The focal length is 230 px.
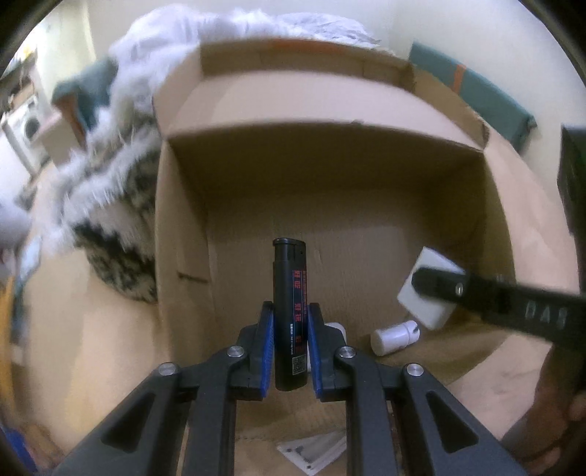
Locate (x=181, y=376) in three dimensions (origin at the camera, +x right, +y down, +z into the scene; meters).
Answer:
(-0.039, 0.046, 0.065)

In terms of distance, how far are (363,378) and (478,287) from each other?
0.07 metres

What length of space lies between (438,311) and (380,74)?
303 mm

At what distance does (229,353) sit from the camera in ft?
0.26

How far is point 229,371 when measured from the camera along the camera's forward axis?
0.227 feet

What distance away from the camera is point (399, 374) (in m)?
0.07

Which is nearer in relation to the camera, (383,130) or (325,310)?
(383,130)

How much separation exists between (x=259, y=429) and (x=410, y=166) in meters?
0.24

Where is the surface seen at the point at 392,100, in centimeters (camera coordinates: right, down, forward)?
(10.2, -14.9, 17.5)

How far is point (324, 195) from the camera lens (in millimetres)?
225

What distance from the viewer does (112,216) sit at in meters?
0.16

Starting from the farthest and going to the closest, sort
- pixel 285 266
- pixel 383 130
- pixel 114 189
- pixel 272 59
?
pixel 272 59 > pixel 114 189 > pixel 383 130 > pixel 285 266

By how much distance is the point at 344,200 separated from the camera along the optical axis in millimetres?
227

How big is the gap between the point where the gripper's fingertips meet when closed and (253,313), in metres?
0.08

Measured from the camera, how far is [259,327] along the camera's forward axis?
0.10 m

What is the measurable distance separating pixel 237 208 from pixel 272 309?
0.13m

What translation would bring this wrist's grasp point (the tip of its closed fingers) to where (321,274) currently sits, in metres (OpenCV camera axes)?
(0.029, -0.011, 0.079)

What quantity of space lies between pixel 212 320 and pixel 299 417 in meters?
0.11

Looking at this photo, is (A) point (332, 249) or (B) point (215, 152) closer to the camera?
(B) point (215, 152)

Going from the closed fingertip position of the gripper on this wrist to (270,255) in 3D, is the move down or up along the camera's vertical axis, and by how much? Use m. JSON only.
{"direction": "up", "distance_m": 0.029}

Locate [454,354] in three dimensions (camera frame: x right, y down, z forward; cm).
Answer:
(14.0, 9.0, 14.0)

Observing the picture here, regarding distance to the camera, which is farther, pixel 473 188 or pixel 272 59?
pixel 272 59

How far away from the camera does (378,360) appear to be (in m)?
0.18

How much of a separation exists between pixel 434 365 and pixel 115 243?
293 mm

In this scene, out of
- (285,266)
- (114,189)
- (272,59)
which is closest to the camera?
(285,266)

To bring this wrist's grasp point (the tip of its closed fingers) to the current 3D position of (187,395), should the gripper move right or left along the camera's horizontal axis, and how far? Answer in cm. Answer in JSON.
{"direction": "left", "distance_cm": 3.6}

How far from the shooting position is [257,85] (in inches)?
6.49
